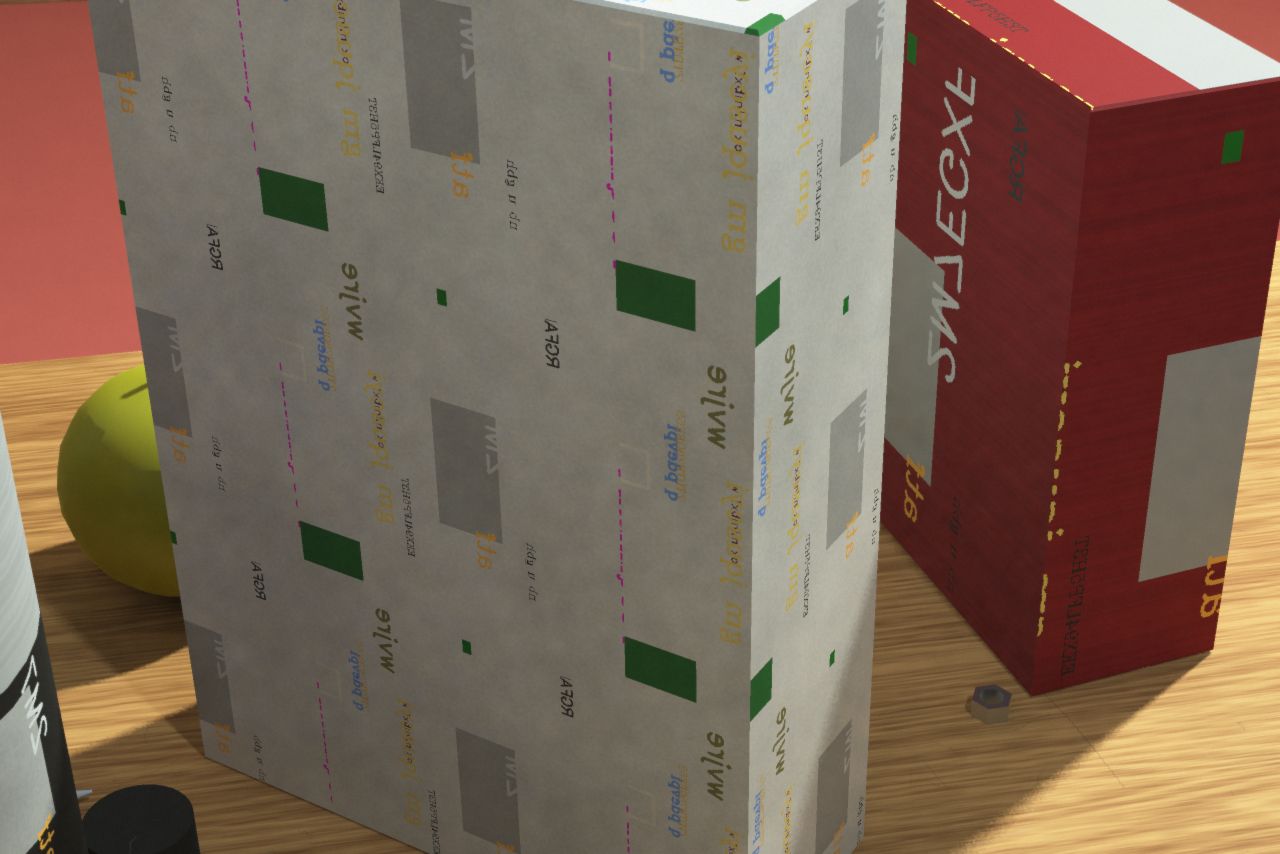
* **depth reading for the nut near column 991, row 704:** 54.7cm
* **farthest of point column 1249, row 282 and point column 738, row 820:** Point column 1249, row 282
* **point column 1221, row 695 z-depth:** 55.7cm
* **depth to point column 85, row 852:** 36.3cm
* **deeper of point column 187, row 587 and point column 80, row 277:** Point column 80, row 277
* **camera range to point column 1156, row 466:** 53.2cm
